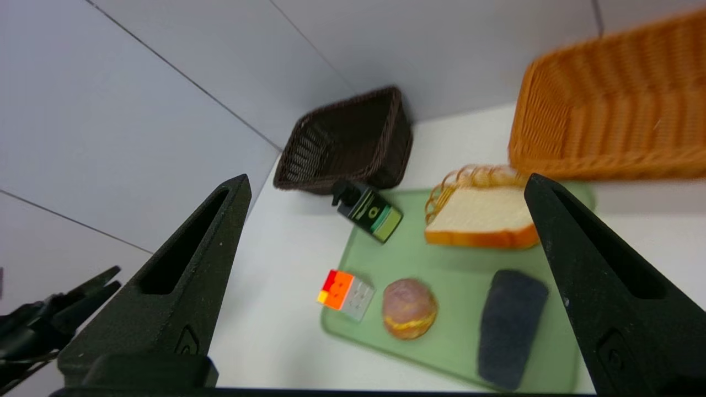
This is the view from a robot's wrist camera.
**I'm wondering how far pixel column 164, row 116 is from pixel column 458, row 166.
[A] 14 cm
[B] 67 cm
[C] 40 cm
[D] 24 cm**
B

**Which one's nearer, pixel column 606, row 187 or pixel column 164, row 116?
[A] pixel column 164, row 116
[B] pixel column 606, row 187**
B

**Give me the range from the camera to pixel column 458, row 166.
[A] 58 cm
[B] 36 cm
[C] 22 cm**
A

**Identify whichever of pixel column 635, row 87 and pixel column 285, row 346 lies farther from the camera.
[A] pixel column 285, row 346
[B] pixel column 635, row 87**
A

